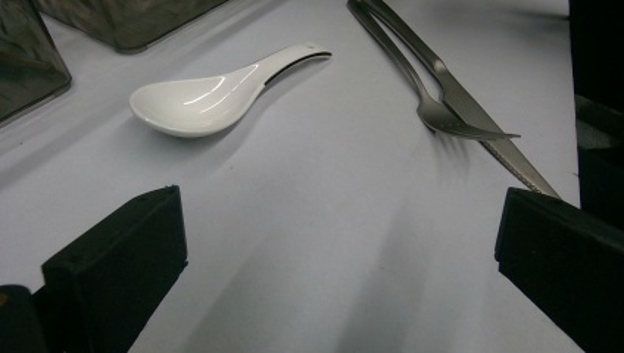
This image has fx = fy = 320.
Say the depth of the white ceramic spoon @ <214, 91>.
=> 168 mm.
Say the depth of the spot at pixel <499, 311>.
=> 129 mm.
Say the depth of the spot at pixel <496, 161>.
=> 182 mm.
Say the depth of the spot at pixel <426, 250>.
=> 141 mm.
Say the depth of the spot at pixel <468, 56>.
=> 248 mm.
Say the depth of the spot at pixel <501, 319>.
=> 127 mm.
